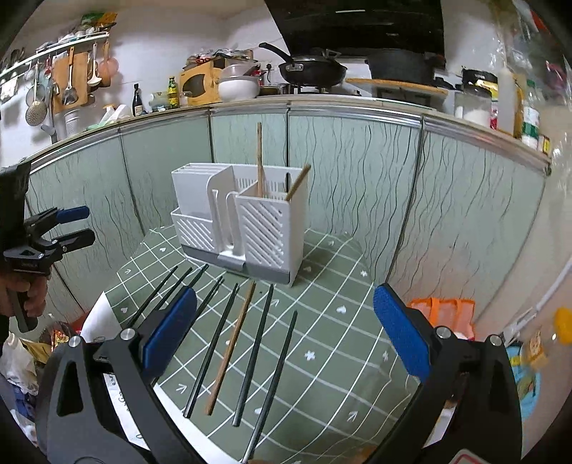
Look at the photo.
Range to the green checked mat @ 329,321? Roughly is fine.
Answer: Its depth is about 0.31 m.
i need the depth for the white utensil holder @ 247,221
Roughly is fine.
Answer: Estimated at 0.32 m.
Estimate depth: the spot at 154,355. Roughly is fine.
Answer: 0.06 m or so.
camera to the spot at 282,263 distance pls
Roughly is fine.
Answer: Somewhere near 0.34 m.
how much behind the spot at 232,342 is the spot at 469,200
Roughly is fine.
Answer: 0.17 m behind.
